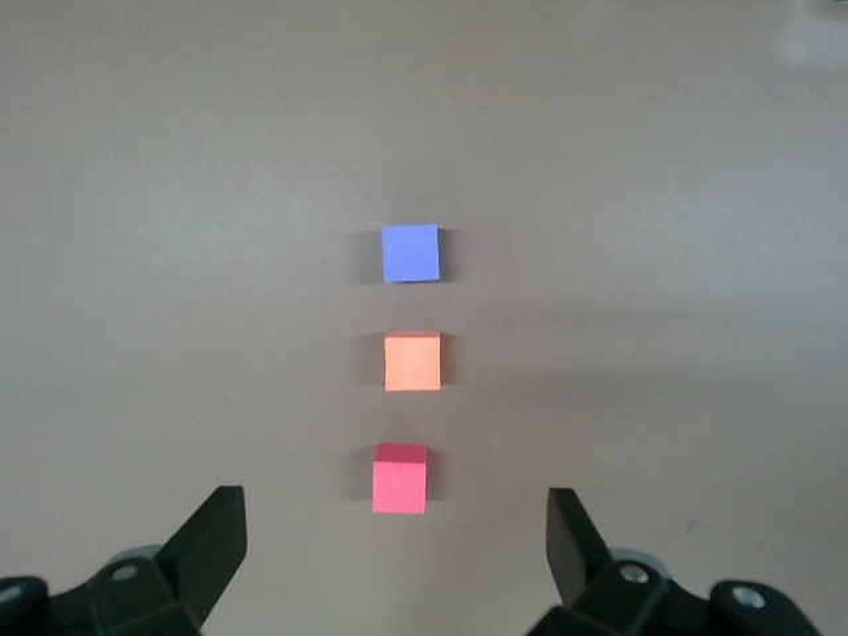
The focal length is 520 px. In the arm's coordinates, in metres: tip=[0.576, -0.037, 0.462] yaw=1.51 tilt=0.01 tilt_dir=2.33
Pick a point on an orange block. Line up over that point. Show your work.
Orange block: at (414, 351)
Spot straight below the gripper: (416, 350)
Gap right in the image ≈ -0.003 m
Gap up in the image ≈ -0.001 m
Image right, in the arm's axes = (cos(yaw), sin(yaw)) = (cos(1.51), sin(1.51)) = (0.061, 0.998)
Image up, in the arm's axes = (-sin(yaw), cos(yaw)) = (-0.998, 0.061)
Move = gap right * image right + gap up * image up = -0.003 * (0.061, 0.998) + (-0.001) * (-0.998, 0.061) = (0.001, -0.003) m
Target = tip + move = (0.576, -0.037) + (0.001, -0.003) = (0.577, -0.040) m
Length of the move = sqrt(0.001^2 + (-0.003)^2) = 0.003 m
Lined up to begin with (within 0.02 m)? 0.003 < 0.02, so yes
